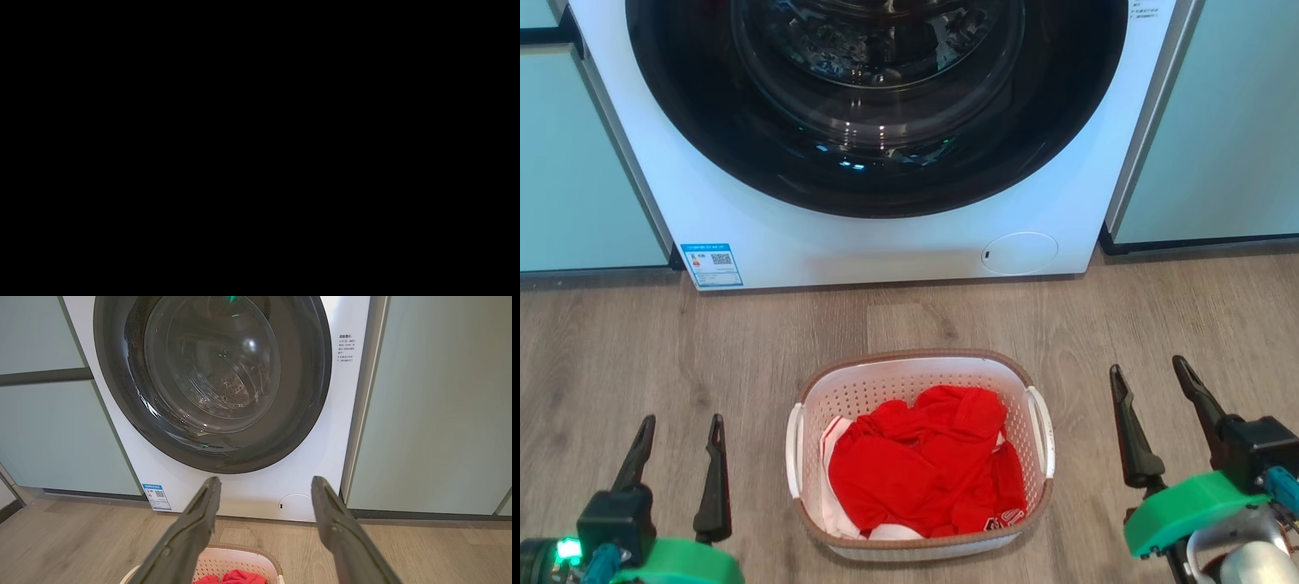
**If I'm looking through this camera, how far away is the basket at (246, 561)? (in centimetres) Round it. Spell it out.**
forty-nine centimetres

**How far is the point at (268, 457) from me, looking through this camera? (in centimetres) Round it. Spell it out.**
fifty-three centimetres

**What is the depth value of the point at (199, 536)? (in centimetres) Round it. Spell it out.**
eight centimetres

**Depth of the point at (183, 533) from the viewer? (in centimetres) Round it. Spell it out.**
eight centimetres

**Tell me how far into the scene the point at (503, 408) sits, measured from the camera. (in centimetres) Round it. Spell it out.**
forty-five centimetres

**Looking at this photo, is the point at (372, 500) or the point at (81, 322) farther from where the picture was taken?**
the point at (372, 500)

**The point at (422, 352) closer than 30 centimetres to the lens?**
no

